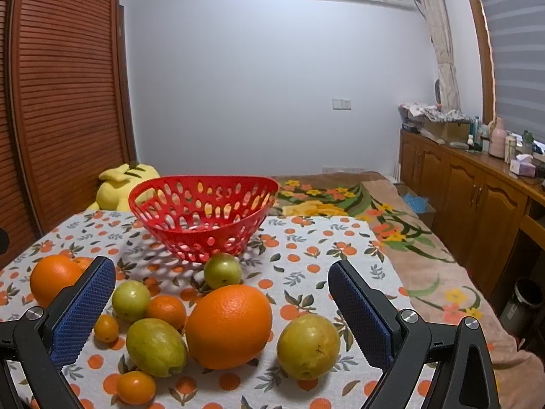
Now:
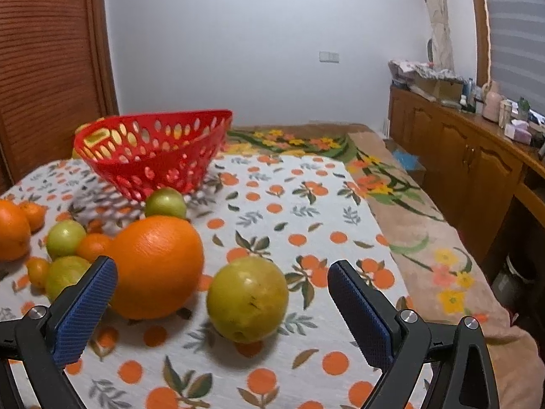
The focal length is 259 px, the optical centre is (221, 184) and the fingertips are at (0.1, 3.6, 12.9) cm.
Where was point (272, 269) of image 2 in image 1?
[328, 323]
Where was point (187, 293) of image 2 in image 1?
[261, 347]
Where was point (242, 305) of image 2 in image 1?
[311, 352]
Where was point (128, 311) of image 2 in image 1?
[213, 364]
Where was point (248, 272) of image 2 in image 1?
[314, 327]
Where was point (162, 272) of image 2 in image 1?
[247, 332]
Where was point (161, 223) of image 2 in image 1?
[239, 293]
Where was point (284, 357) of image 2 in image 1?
[335, 388]
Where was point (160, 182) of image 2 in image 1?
[216, 248]
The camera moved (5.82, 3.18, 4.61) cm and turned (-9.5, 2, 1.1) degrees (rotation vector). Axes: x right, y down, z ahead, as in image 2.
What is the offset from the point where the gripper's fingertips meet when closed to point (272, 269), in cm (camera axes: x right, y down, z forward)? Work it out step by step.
In image 1: (328, 323)
Lens distortion: too large to triangulate
Depth ~ 17.5 cm
Right of the camera ~ 3.6 cm
Down from the camera ~ 6.0 cm
Offset = (right, down, depth) - fingertips = (3.6, 6.0, 17.5) - (0.1, 3.6, 12.9) = (3.5, 2.4, 4.6) cm
Between the fingers? no
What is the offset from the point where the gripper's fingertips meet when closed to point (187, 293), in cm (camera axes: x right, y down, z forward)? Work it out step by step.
In image 1: (261, 347)
Lens distortion: too large to triangulate
Depth ~ 18.1 cm
Right of the camera ~ -2.6 cm
Down from the camera ~ 8.2 cm
Offset = (right, down, depth) - fingertips = (-2.6, 8.2, 18.1) - (0.1, 3.6, 12.9) = (-2.7, 4.6, 5.2) cm
Between the fingers? no
